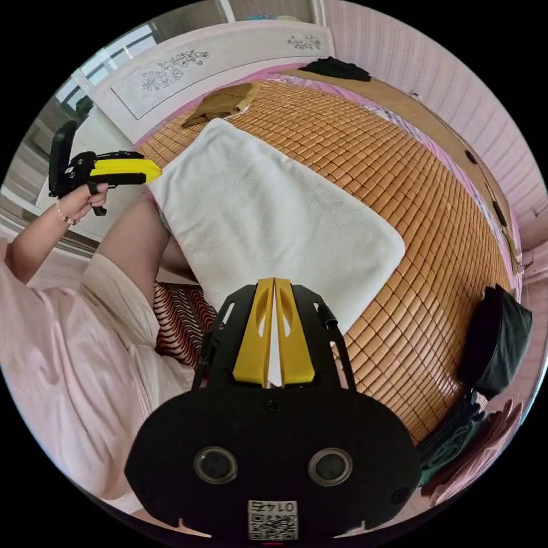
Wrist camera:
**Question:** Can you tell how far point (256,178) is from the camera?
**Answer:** 11.1 inches

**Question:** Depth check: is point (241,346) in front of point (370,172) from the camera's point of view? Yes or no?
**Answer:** Yes

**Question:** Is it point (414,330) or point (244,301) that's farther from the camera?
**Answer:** Point (414,330)

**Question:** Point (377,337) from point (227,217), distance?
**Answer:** 14.1 inches

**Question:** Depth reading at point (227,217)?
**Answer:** 11.0 inches

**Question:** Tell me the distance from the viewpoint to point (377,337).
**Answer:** 9.9 inches

